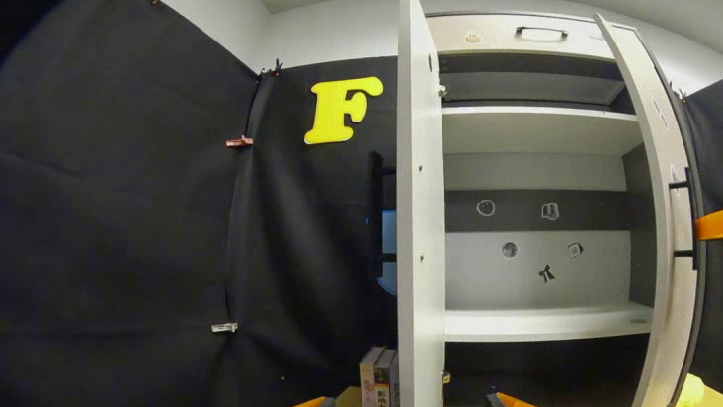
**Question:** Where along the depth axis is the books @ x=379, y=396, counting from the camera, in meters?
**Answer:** 0.558 m

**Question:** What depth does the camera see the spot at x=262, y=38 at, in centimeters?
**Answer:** 153.7 cm

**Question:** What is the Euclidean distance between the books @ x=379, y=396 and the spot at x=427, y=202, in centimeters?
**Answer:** 51.6 cm

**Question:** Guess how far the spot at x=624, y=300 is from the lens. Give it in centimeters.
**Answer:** 57.3 cm

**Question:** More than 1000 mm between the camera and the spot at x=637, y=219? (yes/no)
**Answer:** No

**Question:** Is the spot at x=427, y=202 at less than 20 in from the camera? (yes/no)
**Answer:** Yes

